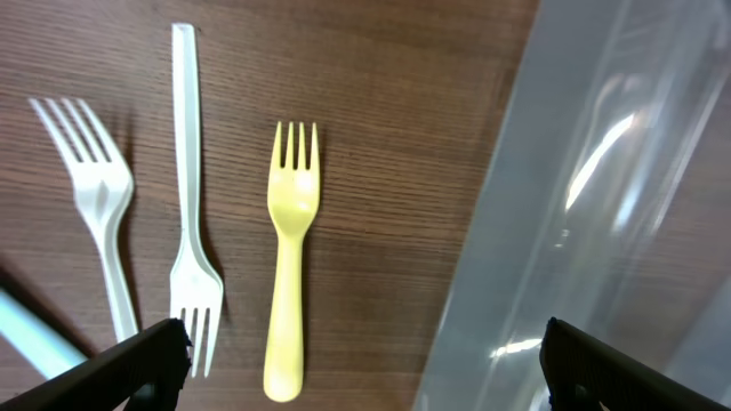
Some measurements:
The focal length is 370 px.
pixel (271, 387) or pixel (417, 32) farther away: Pixel (271, 387).
pixel (185, 252) depth (from camera): 7.3 inches.
sensor-to-pixel (475, 187) distance: 7.9 inches.
pixel (689, 162) observed depth: 8.3 inches.
